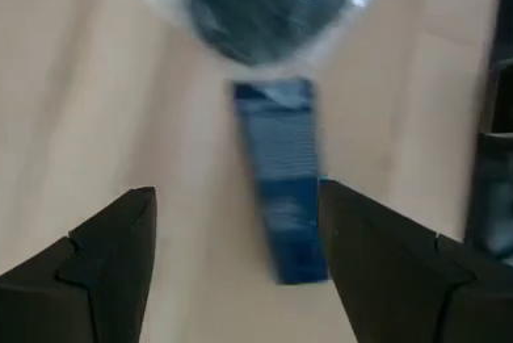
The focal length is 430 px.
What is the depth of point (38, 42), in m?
0.217
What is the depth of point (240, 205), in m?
0.219
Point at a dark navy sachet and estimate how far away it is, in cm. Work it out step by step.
Position in the image: (281, 176)
Endpoints: (273, 83), (287, 282)
Span in pixels = √((287 - 273)² + (282 - 83)²) = 199 px
Real span ≈ 9.8 cm
Distance = focal length × real span / span in pixels = 430 × 9.8 / 199 = 21.2 cm
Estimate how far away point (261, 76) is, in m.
0.227
